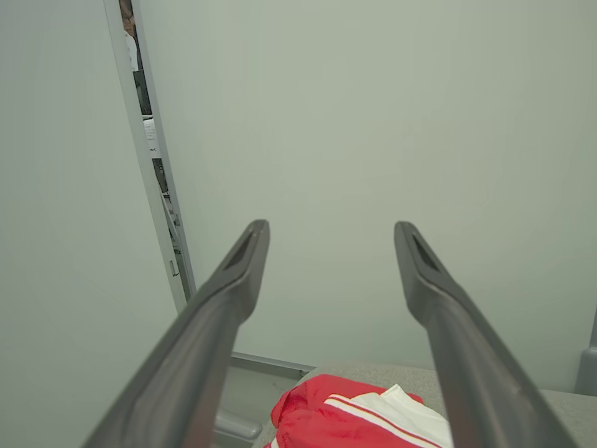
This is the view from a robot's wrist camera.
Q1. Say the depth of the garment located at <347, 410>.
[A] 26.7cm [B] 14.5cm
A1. A

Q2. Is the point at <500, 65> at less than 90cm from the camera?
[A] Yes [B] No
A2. A

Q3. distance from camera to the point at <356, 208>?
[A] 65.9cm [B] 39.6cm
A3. A

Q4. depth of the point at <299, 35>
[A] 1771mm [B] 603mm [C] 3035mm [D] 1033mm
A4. B

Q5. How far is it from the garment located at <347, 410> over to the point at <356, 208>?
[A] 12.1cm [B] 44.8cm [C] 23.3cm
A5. B

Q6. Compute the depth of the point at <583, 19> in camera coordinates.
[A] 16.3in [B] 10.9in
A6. A

